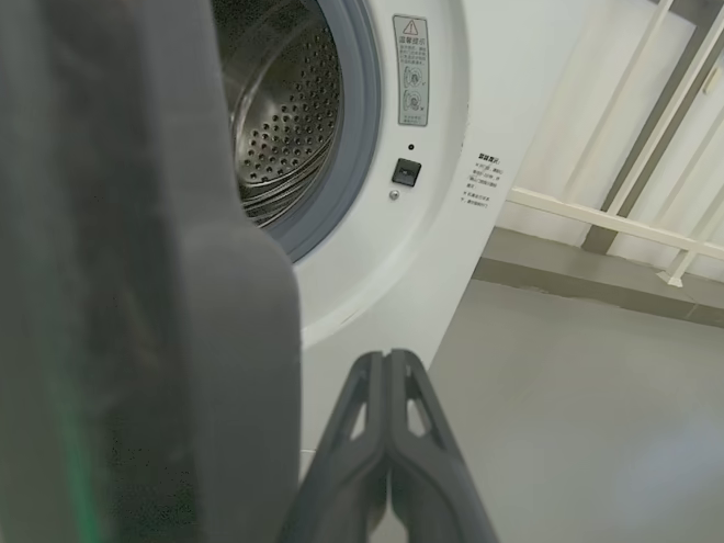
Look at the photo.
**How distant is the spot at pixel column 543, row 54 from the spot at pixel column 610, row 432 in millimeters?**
about 848 mm

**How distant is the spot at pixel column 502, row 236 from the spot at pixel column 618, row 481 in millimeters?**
about 785 mm

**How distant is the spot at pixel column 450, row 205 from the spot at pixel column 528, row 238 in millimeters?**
about 1216 mm

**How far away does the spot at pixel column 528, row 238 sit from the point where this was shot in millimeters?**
about 1593 mm

